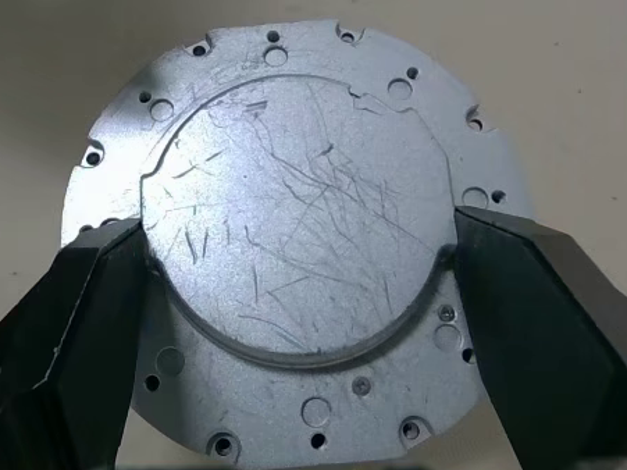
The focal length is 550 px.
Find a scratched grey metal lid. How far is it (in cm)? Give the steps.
Position in the image: (294, 160)
Opposite edges: (226, 460), (346, 29)
Size in pixels = √((346 - 226)² + (460 - 29)²) = 447 px
True size ≈ 8.2 cm
Distance = focal length · true size / size in pixels = 550 · 8.2 / 447 = 10.1 cm
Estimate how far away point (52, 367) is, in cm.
6.1
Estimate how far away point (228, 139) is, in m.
0.10
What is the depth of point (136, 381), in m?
0.09
